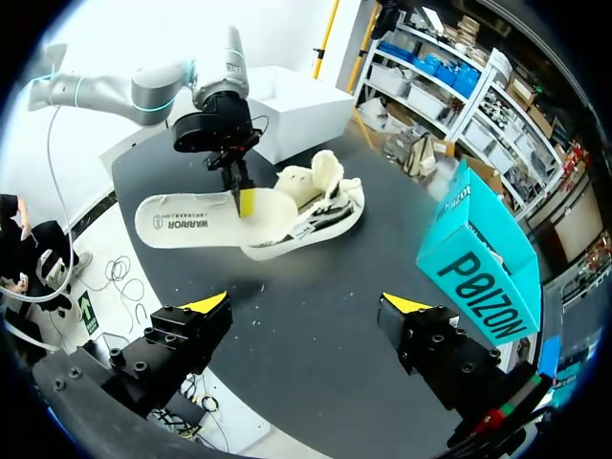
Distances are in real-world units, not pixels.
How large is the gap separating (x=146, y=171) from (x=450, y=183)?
2.123 meters

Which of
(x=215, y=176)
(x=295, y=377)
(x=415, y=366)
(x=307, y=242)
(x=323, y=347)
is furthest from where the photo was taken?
(x=215, y=176)

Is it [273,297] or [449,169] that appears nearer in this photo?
[273,297]

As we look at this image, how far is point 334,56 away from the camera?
156.9 cm

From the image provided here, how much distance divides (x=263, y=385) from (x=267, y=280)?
17.1 centimetres

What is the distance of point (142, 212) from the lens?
180mm

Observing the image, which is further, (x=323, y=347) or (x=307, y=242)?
(x=307, y=242)

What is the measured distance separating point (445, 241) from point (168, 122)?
132.3 centimetres

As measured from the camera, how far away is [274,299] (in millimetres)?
298

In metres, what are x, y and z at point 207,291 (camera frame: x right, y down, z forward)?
(-0.158, 0.101, 0.280)

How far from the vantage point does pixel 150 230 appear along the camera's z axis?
186 mm

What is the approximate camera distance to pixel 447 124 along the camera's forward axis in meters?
1.572

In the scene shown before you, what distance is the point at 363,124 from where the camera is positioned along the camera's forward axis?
6.923ft

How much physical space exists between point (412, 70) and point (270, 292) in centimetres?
241.3

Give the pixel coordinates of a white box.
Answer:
[292, 106]

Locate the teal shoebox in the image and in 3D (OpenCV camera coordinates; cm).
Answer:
(473, 263), at (30.7, 6.7, 27.3)

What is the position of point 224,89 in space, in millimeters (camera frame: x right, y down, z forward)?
(-122, -202, 228)

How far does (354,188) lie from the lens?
36.4cm

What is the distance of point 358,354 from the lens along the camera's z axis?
0.270 meters

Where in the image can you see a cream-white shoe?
(320,201)
